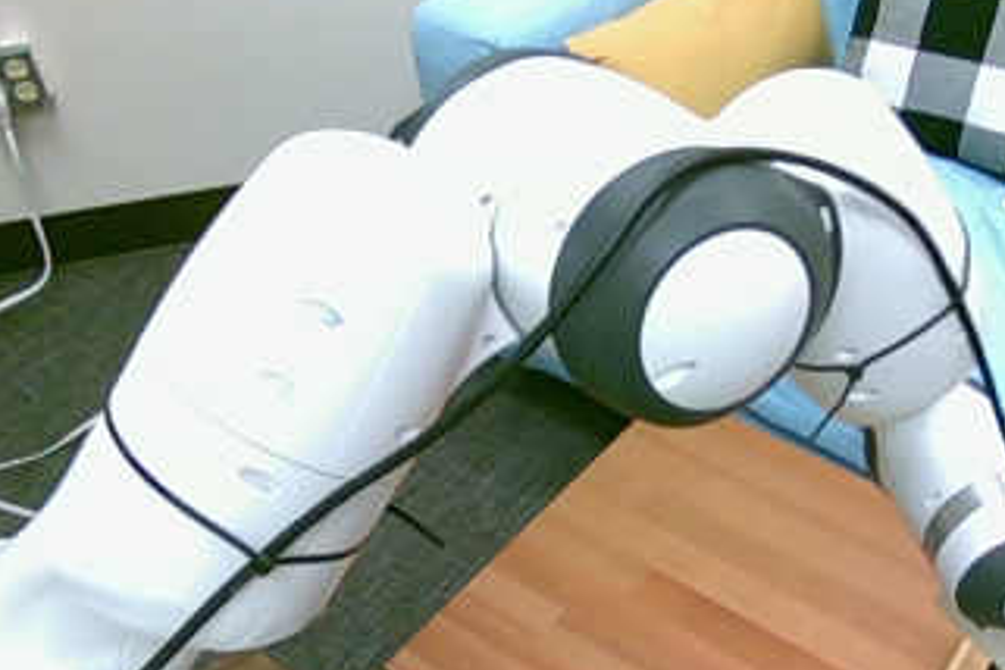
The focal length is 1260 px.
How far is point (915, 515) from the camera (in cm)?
82.4
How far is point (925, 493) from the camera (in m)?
0.816
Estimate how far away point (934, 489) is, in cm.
81.0
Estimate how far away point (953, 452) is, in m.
0.814
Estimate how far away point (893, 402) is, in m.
0.602
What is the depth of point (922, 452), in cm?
82.5
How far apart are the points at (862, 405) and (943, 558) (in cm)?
22.6
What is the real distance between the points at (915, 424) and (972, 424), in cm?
22.5
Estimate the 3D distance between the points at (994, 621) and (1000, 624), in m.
0.005
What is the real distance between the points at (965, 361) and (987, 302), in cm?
3.1
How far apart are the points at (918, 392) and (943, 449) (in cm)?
23.2
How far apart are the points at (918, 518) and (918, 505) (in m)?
0.008
